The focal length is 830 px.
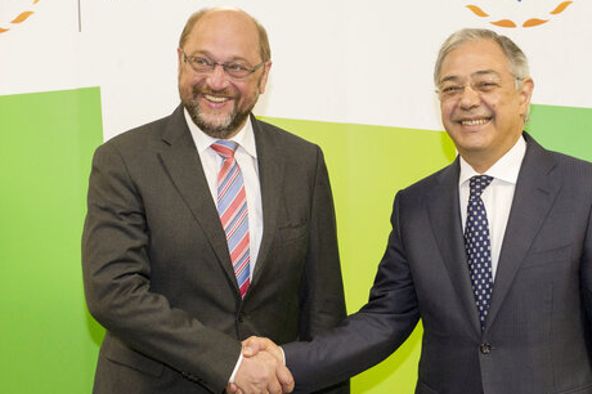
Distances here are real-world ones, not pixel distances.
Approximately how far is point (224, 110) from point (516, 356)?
3.64ft

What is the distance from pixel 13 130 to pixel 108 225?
1294 millimetres

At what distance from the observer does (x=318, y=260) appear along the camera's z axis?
261 centimetres

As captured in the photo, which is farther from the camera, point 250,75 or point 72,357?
point 72,357

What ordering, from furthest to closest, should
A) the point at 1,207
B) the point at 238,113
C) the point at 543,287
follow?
the point at 1,207, the point at 238,113, the point at 543,287

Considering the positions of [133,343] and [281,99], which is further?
[281,99]

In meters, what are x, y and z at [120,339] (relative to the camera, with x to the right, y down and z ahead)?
(-0.50, 0.41, 2.39)

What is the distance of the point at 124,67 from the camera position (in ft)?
11.4

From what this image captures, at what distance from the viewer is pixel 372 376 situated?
3.57m

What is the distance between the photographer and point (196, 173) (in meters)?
2.44

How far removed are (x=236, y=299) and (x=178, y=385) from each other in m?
0.30

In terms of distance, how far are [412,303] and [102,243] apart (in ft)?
3.18

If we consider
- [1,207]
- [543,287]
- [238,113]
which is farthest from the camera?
[1,207]

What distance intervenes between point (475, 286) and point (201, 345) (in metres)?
0.77

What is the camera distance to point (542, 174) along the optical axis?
2.21 meters

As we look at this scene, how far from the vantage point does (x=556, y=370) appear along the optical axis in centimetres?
212

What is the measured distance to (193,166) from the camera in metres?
2.45

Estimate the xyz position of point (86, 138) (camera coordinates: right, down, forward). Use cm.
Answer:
(-86, -24, 346)

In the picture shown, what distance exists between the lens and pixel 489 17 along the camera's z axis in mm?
3377

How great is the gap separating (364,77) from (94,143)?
3.79 ft

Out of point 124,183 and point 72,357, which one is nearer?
point 124,183

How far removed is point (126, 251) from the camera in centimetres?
234

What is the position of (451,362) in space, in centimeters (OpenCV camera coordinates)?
(42, 45, 222)
